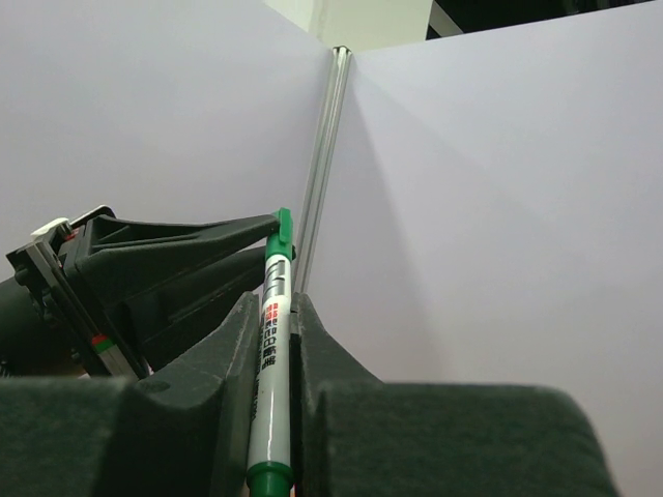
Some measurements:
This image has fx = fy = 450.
Operator: Compared with the surface at (x=659, y=373), is the surface at (x=247, y=236) closer to the camera? Reply YES or NO.
Robot: YES
Operator: How far from the camera would you say the surface at (x=23, y=119) is? No need to be exact. Spell it out.
Robot: forty-three centimetres
Operator: How far back from the lens is the surface at (x=242, y=129)? No need to be exact. Spell it out.
Robot: sixty-three centimetres
Operator: Calculate the distance from the surface at (x=87, y=154) to the surface at (x=242, y=129). No need to be exact. Spell it out.
Robot: twenty-two centimetres
Operator: What's the camera depth reading for the surface at (x=5, y=244)? No need to be exact. Spell it out.
Robot: forty-four centimetres
